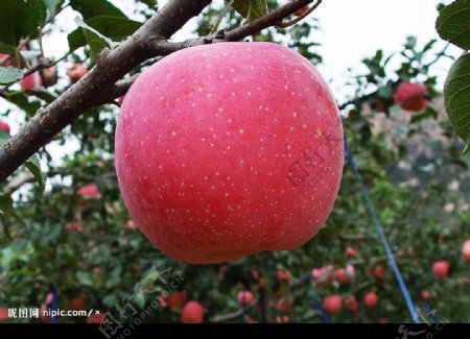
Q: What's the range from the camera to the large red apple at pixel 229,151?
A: I'd estimate 32.2 centimetres.
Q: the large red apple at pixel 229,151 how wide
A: My estimate is 8.6 centimetres.
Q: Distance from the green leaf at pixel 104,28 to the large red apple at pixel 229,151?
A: Looks like 10.7 centimetres.
